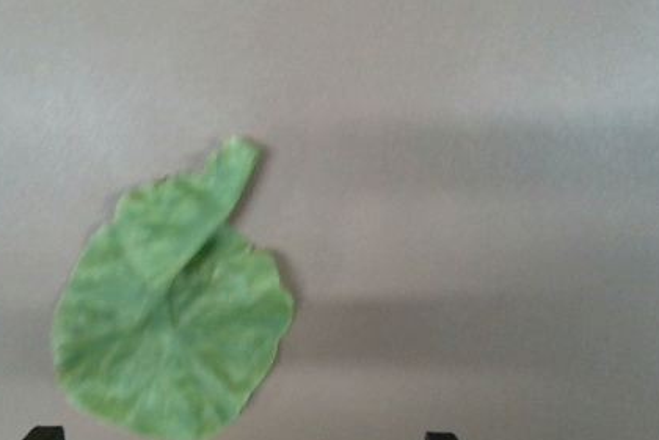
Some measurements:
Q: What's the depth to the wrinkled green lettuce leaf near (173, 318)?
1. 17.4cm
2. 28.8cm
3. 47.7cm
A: 2. 28.8cm
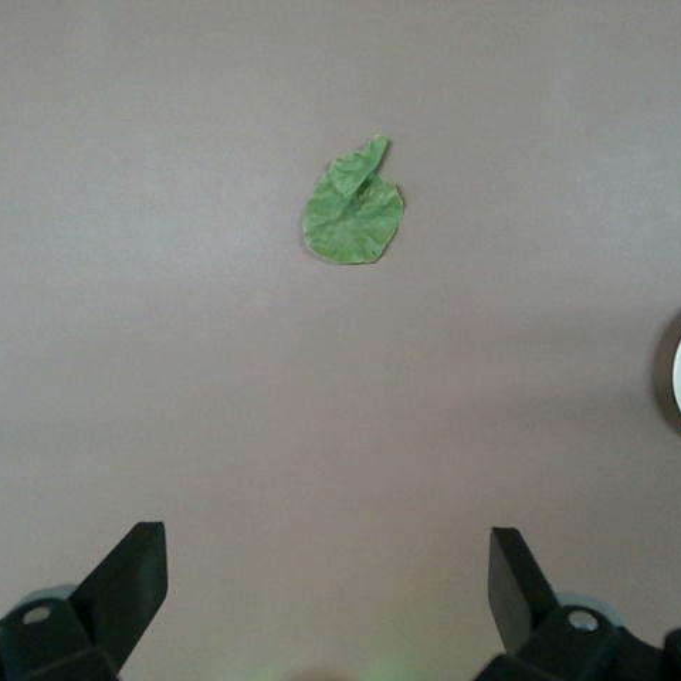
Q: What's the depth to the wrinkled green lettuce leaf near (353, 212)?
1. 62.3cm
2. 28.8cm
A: 1. 62.3cm
